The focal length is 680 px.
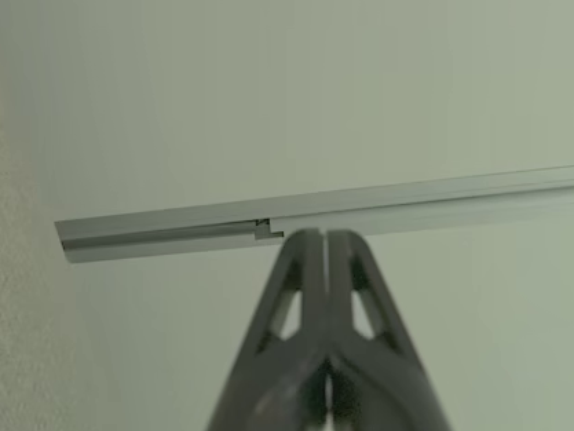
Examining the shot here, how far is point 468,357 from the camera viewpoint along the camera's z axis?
87.6 cm

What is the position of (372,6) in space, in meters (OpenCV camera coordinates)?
(0.079, -0.195, 0.621)

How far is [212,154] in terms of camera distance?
718 millimetres

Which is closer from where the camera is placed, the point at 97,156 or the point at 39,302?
the point at 39,302

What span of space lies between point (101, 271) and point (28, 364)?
0.432m

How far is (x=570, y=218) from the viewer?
29.75 inches

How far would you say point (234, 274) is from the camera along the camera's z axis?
0.796 m

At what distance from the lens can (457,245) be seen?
778 millimetres

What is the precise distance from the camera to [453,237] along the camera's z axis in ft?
2.532

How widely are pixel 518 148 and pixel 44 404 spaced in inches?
20.17

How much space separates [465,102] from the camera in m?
0.672

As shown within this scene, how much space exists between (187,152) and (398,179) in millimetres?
223

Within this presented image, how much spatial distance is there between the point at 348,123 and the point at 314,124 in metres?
0.035

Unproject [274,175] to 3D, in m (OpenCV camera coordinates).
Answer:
(-0.014, -0.042, 0.729)

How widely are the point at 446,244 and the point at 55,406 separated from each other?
19.40 inches

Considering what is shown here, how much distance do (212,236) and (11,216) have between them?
0.404 metres

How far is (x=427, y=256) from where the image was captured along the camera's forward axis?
0.788 metres

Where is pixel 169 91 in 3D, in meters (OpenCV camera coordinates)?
(-0.116, -0.123, 0.678)

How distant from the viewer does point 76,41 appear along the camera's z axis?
0.651 meters
